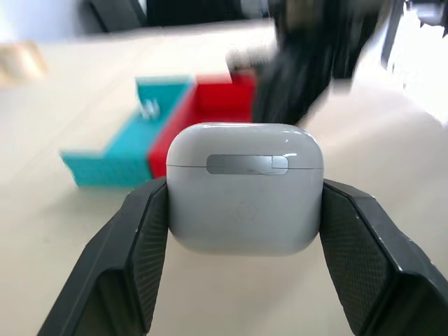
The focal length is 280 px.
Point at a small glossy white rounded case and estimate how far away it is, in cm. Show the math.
Location: (245, 182)
Endpoints: (169, 189), (322, 189)
Size in pixels = 322 - 169 = 153 px
Physical size ~ 5.1 cm
Depth = focal length * physical size / size in pixels = 280 * 5.1 / 153 = 9.3 cm
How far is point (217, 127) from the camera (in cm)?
9.1
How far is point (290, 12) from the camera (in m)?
0.148
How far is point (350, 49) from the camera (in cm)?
15.8
